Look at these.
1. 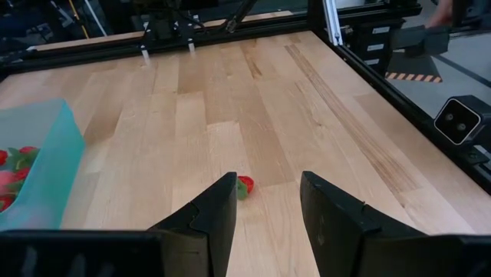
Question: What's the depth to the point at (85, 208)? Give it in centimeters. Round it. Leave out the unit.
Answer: 28

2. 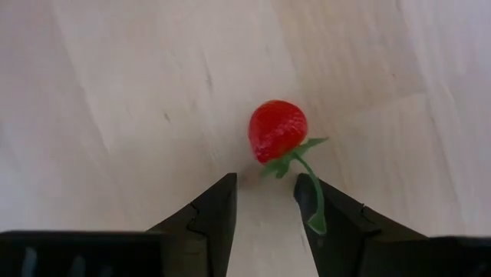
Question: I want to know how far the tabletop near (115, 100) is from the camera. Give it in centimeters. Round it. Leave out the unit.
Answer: 11

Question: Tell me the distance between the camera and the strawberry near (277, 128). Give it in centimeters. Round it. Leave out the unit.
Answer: 9

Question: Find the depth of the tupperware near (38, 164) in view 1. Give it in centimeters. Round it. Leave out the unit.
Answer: 25

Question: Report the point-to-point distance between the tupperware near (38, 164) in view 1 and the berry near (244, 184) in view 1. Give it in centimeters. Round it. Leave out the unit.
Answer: 21

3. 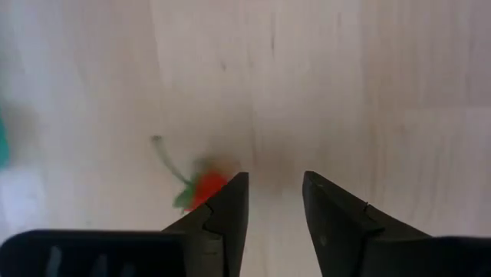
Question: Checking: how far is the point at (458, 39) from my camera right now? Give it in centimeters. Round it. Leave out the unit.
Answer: 9

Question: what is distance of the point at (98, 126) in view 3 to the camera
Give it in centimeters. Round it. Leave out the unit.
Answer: 14

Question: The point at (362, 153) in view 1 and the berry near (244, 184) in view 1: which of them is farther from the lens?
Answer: point at (362, 153) in view 1

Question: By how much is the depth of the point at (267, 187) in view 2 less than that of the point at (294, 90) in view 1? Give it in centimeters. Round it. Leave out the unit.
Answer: 32

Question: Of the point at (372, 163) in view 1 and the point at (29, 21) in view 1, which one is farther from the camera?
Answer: point at (29, 21) in view 1

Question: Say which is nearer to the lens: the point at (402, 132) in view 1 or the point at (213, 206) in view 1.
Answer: point at (213, 206) in view 1

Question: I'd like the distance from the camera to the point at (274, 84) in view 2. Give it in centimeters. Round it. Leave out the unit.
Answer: 10

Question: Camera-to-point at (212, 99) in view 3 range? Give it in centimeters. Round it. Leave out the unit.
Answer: 12

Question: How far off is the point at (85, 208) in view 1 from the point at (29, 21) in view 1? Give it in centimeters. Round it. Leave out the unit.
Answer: 302

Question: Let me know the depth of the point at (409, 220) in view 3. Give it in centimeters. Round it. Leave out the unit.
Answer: 10

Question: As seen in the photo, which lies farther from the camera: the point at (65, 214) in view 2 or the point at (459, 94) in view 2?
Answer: point at (65, 214) in view 2

